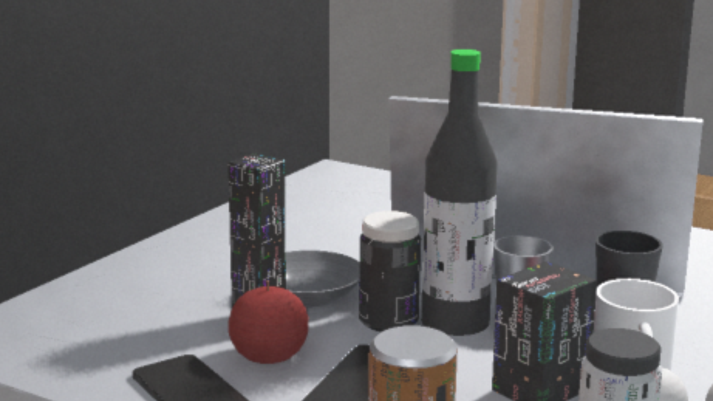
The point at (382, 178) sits 1.77 m from the camera.
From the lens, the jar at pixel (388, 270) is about 1.22 m away.
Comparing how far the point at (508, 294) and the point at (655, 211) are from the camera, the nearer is the point at (508, 294).
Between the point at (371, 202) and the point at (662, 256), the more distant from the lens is the point at (371, 202).
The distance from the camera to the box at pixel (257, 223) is 1.21 m.
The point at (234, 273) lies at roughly 1.25 m from the camera.
